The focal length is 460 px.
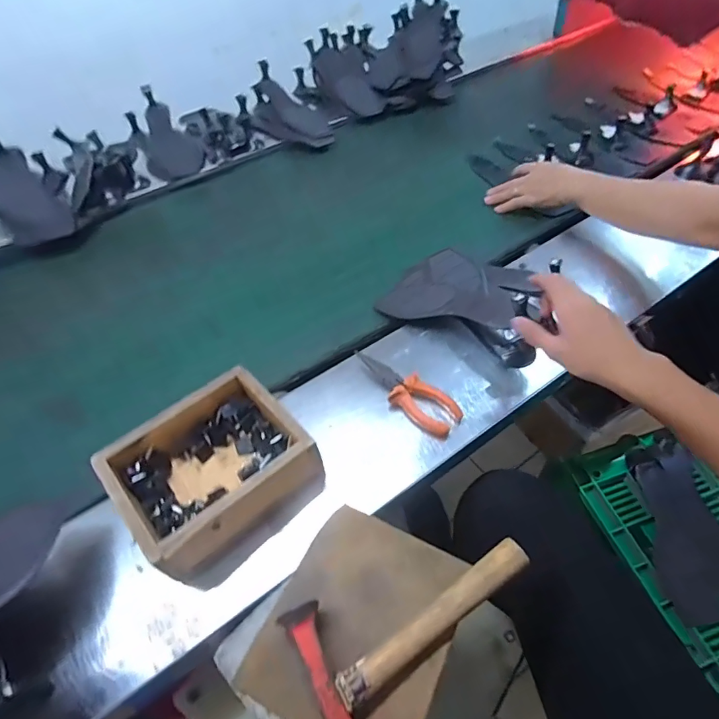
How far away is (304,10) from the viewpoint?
1.95 m

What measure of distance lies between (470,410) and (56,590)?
1.625 ft

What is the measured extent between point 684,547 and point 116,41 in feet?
6.95

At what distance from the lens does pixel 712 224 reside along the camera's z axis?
1.770 feet

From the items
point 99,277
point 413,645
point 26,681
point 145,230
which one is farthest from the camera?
point 145,230

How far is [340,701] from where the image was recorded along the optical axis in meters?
0.32

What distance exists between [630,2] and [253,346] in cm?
121.8

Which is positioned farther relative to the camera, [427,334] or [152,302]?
[152,302]

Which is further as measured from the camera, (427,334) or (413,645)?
(427,334)

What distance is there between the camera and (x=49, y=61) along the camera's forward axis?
159.2 cm

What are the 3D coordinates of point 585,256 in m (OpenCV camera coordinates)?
(0.377, -0.168, 0.735)

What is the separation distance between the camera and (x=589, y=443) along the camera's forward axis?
1.10 meters

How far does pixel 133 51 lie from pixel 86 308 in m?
1.41

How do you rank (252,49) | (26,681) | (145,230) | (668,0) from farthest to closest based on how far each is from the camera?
(252,49)
(668,0)
(145,230)
(26,681)

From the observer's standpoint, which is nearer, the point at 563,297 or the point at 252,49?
the point at 563,297

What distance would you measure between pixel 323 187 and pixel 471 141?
13.34 inches

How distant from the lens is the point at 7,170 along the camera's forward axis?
879mm

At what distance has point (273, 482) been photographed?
454 millimetres

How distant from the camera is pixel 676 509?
0.63 meters

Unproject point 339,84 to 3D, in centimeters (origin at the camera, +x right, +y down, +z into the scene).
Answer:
(-3.5, -60.5, 108.0)

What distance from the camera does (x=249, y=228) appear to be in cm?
86.0

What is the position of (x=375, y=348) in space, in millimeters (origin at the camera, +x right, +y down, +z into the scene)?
(26, -12, 624)

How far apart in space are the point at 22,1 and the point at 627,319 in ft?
6.17
